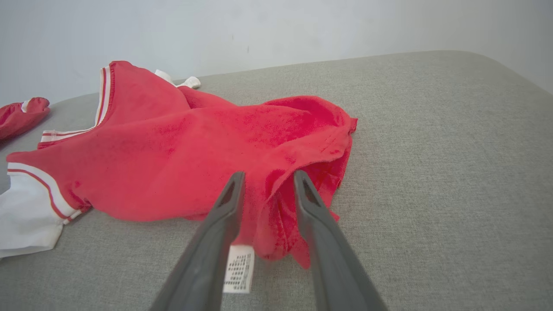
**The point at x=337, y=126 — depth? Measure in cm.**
21.6 centimeters

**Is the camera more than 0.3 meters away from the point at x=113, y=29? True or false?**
True

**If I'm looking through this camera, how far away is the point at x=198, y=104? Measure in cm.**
29.7 centimeters

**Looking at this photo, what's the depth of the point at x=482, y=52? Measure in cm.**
48.8 centimeters

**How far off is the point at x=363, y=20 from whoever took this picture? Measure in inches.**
19.0 inches

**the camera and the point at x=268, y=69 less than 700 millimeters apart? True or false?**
True

